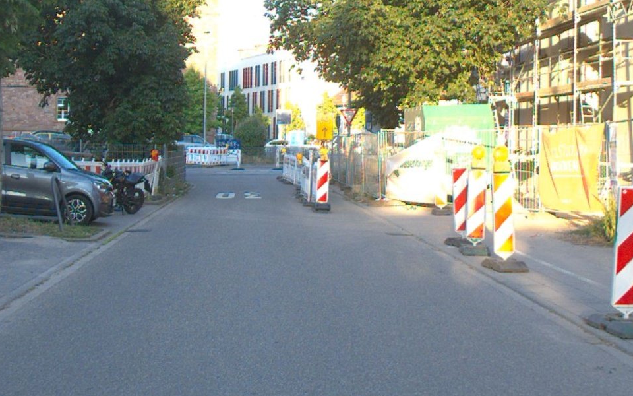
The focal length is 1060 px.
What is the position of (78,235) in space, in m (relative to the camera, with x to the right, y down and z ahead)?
(-3.98, 0.61, 17.69)

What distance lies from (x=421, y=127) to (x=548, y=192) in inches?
237

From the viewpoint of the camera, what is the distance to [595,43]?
32.5m

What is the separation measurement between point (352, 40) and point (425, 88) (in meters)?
2.85

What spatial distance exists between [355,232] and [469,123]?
940 cm

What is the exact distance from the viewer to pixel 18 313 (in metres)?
10.1

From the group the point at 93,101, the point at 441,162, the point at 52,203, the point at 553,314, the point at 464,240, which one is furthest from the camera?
the point at 93,101

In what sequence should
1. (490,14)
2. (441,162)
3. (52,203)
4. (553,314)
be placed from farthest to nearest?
(490,14), (441,162), (52,203), (553,314)

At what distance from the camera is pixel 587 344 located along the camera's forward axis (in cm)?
904

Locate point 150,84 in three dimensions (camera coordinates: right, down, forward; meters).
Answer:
(-5.09, -3.31, 32.20)

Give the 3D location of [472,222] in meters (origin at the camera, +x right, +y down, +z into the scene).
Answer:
(2.44, 0.35, 16.91)

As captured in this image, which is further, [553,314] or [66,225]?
[66,225]

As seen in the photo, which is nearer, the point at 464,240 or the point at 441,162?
the point at 464,240

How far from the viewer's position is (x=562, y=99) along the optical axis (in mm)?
35941

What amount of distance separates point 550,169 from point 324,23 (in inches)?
391

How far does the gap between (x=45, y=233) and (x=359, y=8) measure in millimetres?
15501

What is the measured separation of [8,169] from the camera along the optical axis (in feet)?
65.4

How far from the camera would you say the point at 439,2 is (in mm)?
31919

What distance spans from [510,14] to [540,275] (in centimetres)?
1780

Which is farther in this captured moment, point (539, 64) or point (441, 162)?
point (539, 64)

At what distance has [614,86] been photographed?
90.3 feet

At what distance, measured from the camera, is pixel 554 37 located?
36.8 meters

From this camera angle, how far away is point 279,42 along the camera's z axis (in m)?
33.9
